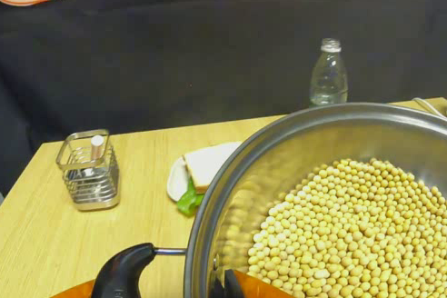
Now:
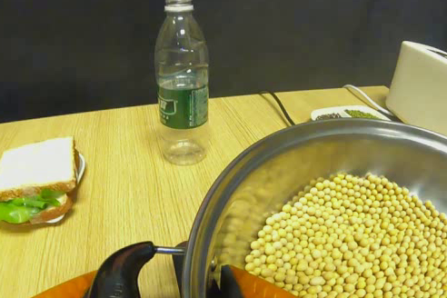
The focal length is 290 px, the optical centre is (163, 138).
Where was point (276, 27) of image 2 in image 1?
[362, 51]
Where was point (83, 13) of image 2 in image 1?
[218, 36]
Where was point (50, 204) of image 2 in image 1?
hidden
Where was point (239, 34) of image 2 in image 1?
hidden
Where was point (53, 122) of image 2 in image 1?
[202, 129]
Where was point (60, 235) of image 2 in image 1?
hidden
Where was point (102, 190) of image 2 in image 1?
hidden
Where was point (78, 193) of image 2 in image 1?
hidden
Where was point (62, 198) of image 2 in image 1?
hidden
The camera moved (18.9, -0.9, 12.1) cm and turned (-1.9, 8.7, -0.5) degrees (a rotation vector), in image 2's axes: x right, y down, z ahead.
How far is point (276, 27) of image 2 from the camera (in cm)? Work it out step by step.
Same point in image 1: (362, 51)
Lens distortion: too large to triangulate
Depth by eye ~ 54.9 cm
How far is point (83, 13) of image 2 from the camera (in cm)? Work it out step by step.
Same point in image 1: (218, 36)
Lens distortion: too large to triangulate
Depth by eye ~ 50.2 cm
